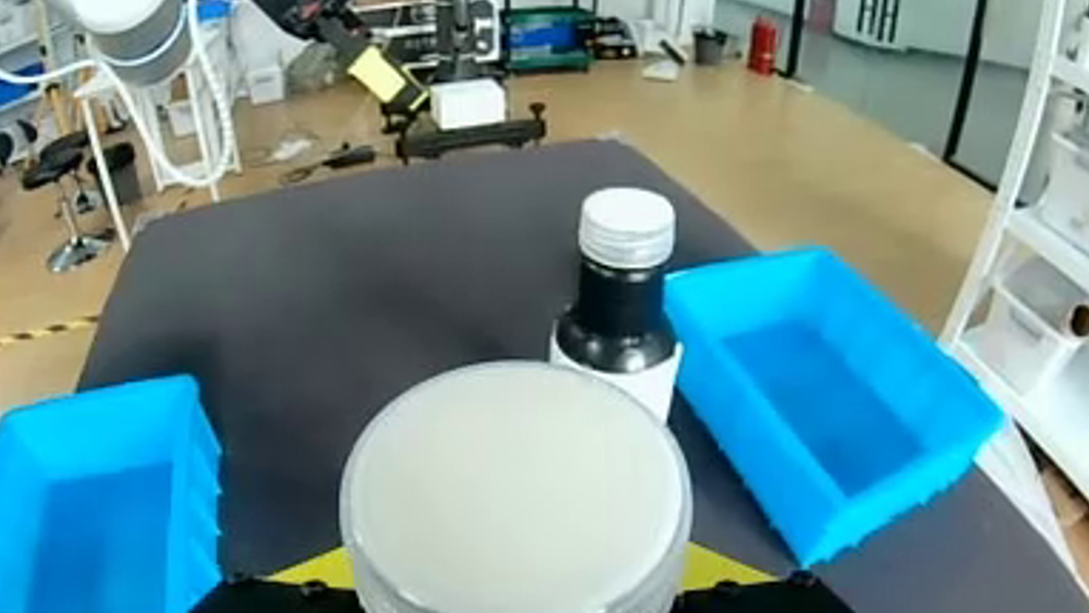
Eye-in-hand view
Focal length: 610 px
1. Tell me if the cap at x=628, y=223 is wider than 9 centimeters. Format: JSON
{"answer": false}
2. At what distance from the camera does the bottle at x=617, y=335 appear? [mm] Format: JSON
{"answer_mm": 270}
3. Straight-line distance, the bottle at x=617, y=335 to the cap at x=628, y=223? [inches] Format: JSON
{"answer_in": 2.1}
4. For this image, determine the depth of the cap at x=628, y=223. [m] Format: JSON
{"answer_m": 0.243}
